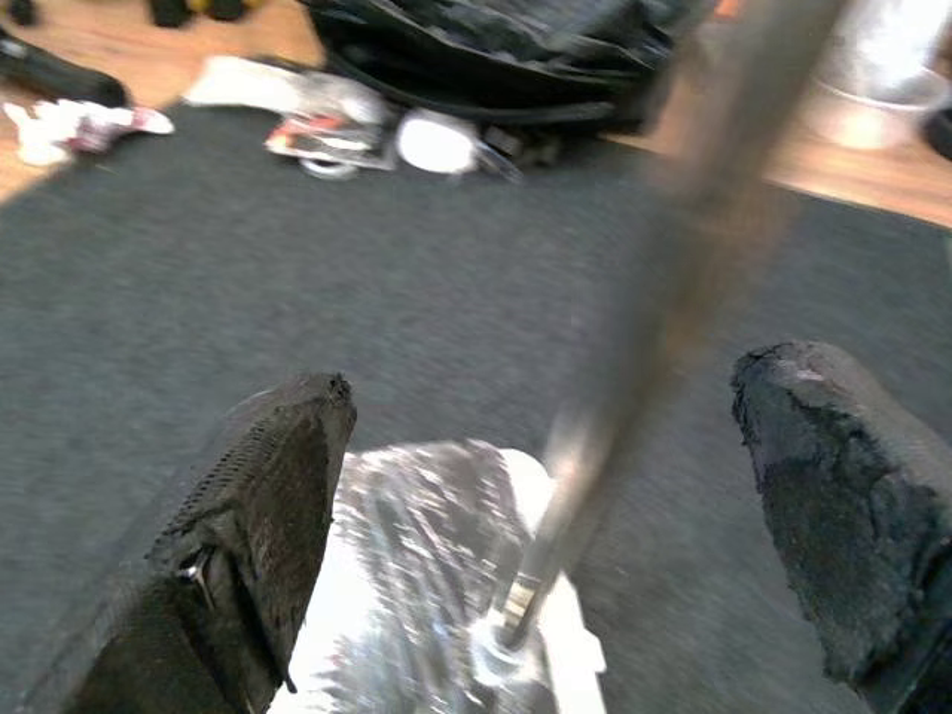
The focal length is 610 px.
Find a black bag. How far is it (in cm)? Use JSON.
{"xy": [503, 63], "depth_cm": 57.7}
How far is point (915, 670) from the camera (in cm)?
6.4
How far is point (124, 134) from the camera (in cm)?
67.8
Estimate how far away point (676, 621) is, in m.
0.346
